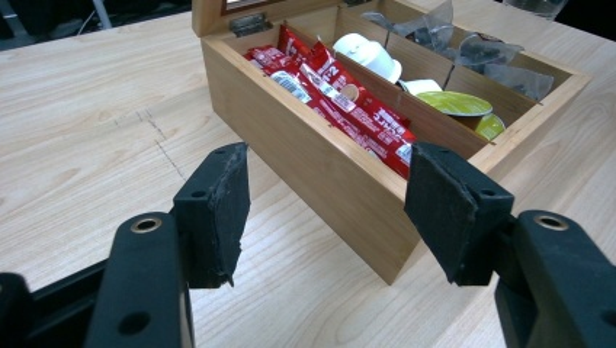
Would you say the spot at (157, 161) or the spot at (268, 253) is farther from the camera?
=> From the camera's viewpoint, the farther of the spot at (157, 161) and the spot at (268, 253) is the spot at (157, 161).
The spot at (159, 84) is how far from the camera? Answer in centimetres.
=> In camera coordinates, the spot at (159, 84) has a depth of 33.5 cm.
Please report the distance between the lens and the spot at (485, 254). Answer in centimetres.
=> In camera coordinates, the spot at (485, 254) has a depth of 7.9 cm.
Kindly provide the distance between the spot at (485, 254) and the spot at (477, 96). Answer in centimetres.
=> The distance from the spot at (485, 254) to the spot at (477, 96) is 21.2 cm.
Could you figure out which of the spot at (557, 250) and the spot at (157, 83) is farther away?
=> Of the spot at (557, 250) and the spot at (157, 83), the one farther from the camera is the spot at (157, 83).
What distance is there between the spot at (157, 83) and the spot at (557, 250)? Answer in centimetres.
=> The straight-line distance between the spot at (157, 83) and the spot at (557, 250) is 36.3 cm.
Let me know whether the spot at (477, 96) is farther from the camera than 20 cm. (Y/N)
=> Y
